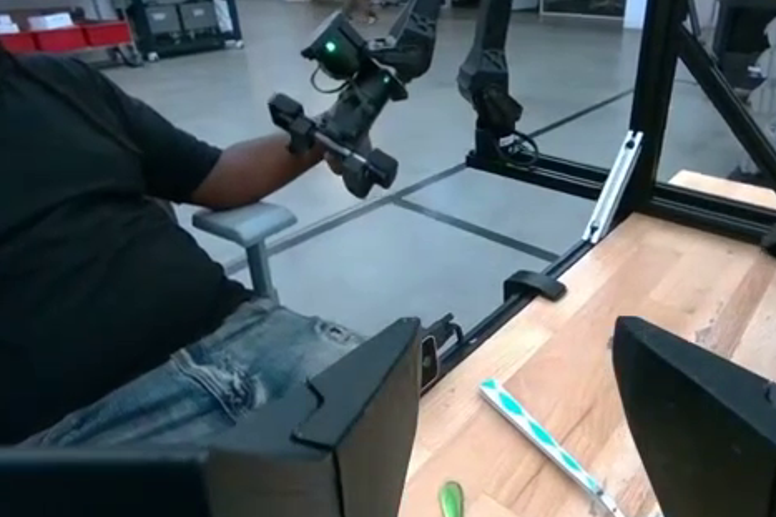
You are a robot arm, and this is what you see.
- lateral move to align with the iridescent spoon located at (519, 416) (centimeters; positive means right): +3.0
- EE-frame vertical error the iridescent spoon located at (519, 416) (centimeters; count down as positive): +20.4
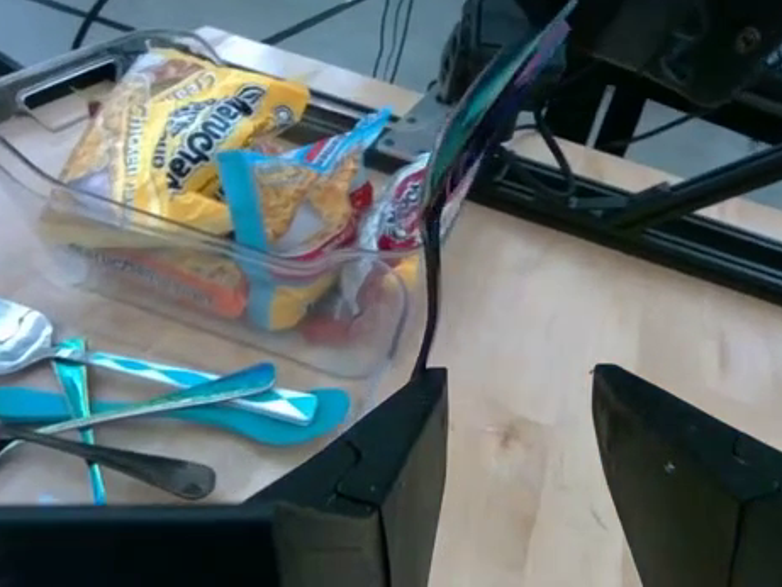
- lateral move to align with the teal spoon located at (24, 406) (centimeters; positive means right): -22.7
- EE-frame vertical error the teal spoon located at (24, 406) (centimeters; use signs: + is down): +9.1
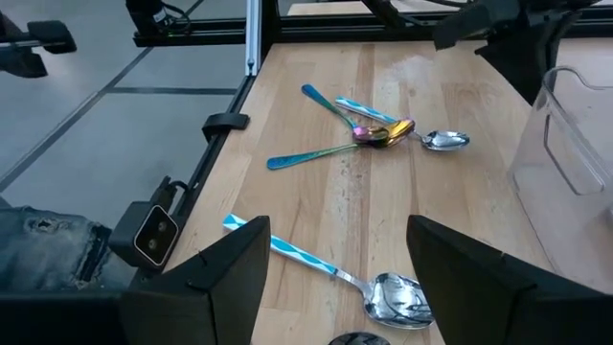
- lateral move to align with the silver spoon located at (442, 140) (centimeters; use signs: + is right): +13.7
